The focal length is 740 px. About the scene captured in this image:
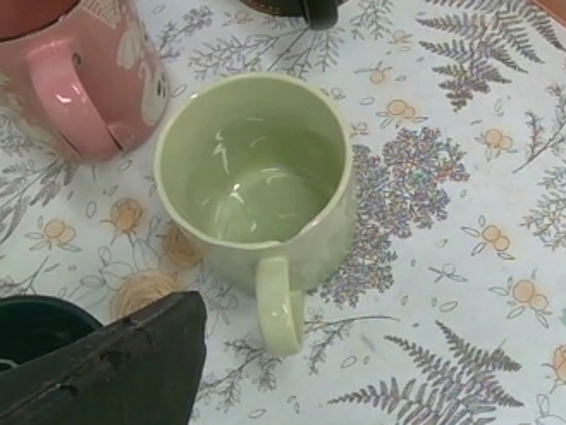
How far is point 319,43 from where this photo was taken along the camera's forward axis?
1.510 ft

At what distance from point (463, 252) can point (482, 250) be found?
1.0 centimetres

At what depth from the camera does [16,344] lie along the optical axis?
13.30 inches

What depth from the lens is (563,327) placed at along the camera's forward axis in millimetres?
368

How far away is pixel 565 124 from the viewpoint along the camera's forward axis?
0.415m

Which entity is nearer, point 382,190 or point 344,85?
point 382,190

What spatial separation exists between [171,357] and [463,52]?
35.7 cm

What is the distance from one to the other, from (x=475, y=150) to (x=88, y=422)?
0.346 metres

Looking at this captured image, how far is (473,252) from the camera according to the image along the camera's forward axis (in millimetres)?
392

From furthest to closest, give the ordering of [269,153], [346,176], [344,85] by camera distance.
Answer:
[344,85]
[269,153]
[346,176]

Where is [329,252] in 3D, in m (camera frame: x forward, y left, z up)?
(0.356, -0.023, -0.019)

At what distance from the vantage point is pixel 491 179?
408 mm

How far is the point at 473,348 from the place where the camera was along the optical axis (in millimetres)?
371

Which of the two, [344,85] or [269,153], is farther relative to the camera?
[344,85]

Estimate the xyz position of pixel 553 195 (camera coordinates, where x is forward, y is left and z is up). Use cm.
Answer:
(39.9, -15.2, 1.0)

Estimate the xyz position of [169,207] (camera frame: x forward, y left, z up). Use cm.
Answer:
(32.8, 4.6, 0.2)

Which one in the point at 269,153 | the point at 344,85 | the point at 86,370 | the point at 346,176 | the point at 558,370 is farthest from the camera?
the point at 344,85

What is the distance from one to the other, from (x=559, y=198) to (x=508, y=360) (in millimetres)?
98

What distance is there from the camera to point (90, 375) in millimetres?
106

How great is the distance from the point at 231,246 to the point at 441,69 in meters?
0.197

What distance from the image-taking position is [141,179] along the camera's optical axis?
438mm

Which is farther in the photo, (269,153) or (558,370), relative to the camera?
(269,153)

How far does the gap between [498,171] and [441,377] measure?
12.3 centimetres
